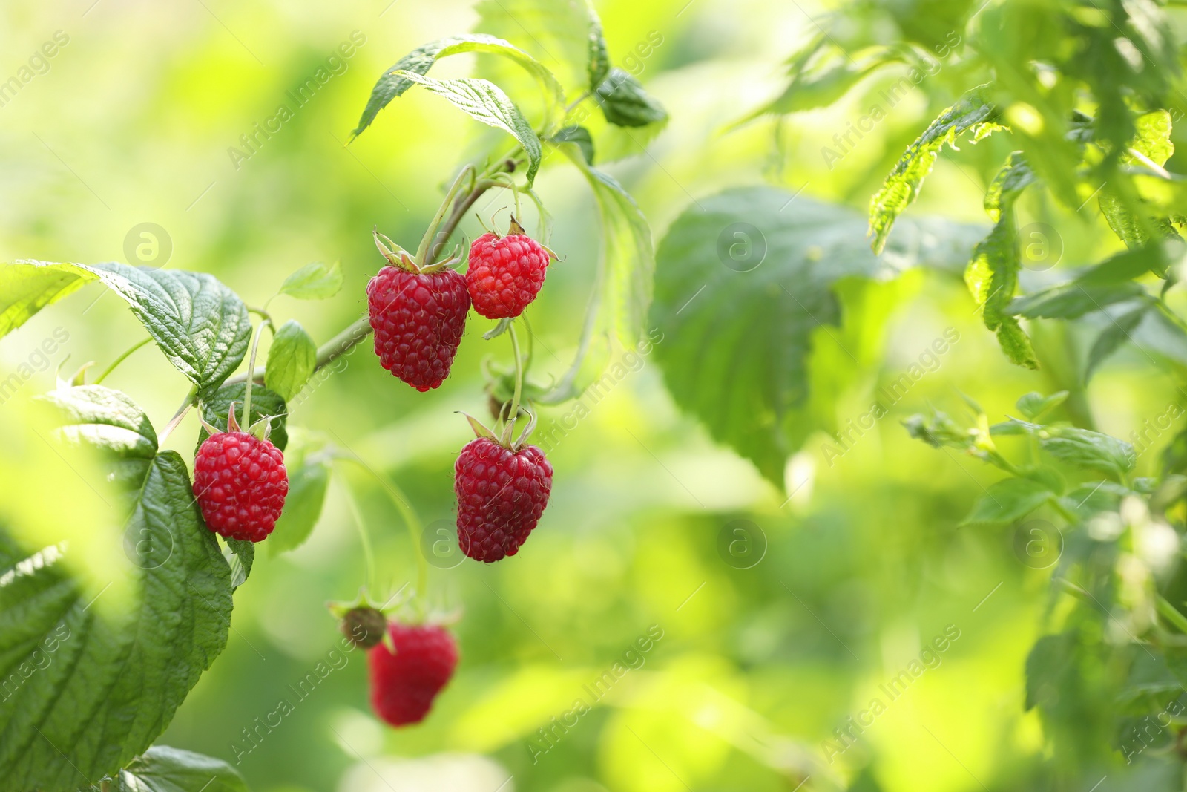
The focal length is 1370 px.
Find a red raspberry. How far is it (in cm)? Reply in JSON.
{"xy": [498, 496], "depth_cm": 24.6}
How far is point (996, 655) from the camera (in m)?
0.398
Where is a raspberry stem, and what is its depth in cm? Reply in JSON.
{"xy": [252, 370], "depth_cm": 23.3}
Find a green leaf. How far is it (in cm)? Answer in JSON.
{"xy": [767, 306], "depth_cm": 34.8}
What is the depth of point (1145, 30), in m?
0.195
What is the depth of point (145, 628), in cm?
21.7
